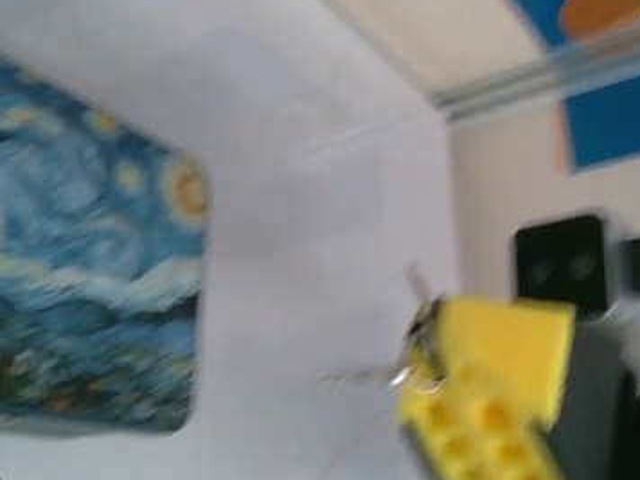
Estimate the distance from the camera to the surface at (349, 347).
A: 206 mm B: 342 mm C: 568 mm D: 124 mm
C: 568 mm
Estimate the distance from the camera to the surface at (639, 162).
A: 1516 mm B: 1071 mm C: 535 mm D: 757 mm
D: 757 mm
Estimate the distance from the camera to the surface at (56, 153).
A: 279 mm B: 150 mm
A: 279 mm
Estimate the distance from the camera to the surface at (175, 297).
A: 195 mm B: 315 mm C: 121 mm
B: 315 mm
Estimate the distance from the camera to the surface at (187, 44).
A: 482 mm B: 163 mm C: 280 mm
A: 482 mm
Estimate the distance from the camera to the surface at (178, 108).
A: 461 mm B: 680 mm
A: 461 mm
